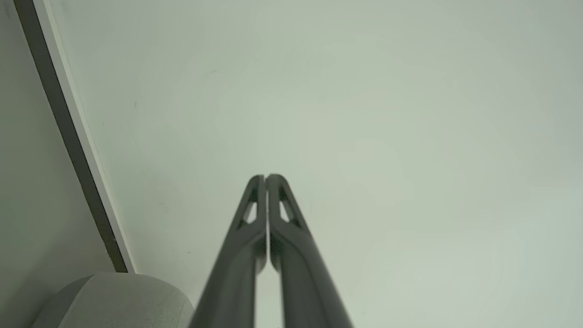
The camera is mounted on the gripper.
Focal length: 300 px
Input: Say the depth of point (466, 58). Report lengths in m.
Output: About 0.600 m
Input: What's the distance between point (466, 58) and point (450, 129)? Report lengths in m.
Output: About 0.154 m
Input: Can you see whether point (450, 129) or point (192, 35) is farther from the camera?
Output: Point (450, 129)
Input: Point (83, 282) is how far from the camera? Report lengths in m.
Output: About 0.602 m
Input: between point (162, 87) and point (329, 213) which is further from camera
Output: Point (329, 213)
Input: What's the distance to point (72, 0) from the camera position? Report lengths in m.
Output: About 0.488 m
